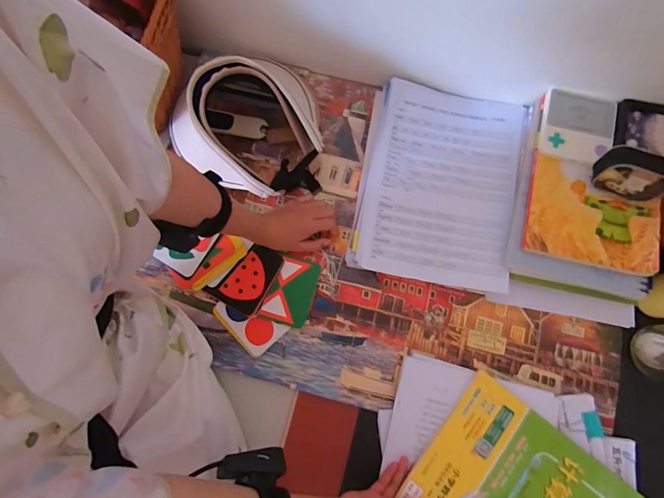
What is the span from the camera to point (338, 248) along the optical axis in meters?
0.561

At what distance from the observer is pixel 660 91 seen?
0.481m

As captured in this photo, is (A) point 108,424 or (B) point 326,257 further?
(B) point 326,257

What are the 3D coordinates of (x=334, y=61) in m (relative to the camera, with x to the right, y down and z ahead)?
(0.004, -0.293, 0.576)

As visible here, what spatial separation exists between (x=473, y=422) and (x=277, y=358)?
279 mm

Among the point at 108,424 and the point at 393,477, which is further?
the point at 393,477

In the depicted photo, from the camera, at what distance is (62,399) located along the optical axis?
0.219 metres

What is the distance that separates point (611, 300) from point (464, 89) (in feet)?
1.228

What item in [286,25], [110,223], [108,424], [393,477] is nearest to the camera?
[110,223]

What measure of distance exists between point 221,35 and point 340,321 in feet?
1.548

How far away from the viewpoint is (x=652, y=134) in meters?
0.507

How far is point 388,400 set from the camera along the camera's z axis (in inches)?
20.30

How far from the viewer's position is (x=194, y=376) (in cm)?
44.4

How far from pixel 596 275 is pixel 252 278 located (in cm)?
47.0

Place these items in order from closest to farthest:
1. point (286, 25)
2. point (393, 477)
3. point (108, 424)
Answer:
point (108, 424) → point (393, 477) → point (286, 25)

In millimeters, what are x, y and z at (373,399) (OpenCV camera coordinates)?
(57, 211, 515)

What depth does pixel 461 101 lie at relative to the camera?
57.6 cm

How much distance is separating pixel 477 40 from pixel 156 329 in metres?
0.541

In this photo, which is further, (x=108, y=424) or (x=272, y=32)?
(x=272, y=32)

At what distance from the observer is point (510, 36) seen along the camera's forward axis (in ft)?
1.547

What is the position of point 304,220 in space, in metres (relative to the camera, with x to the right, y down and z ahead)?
(-0.039, -0.040, 0.527)

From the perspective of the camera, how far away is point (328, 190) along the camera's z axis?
0.577 m

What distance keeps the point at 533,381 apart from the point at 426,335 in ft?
0.523
